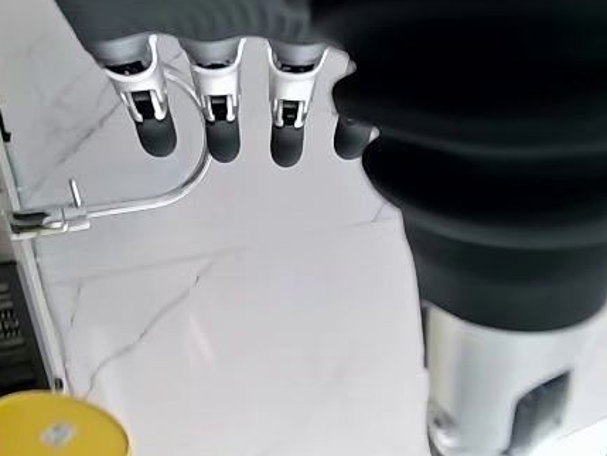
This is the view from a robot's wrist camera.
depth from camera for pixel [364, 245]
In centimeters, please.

I'd estimate 104.2 cm.

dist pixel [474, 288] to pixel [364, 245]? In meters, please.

About 0.973 m apart.

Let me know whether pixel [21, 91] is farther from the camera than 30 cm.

Yes.

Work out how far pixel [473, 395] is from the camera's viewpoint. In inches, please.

It's 3.5 in away.

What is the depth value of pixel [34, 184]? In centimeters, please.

Its depth is about 75.5 cm.

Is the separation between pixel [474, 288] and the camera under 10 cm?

Yes.

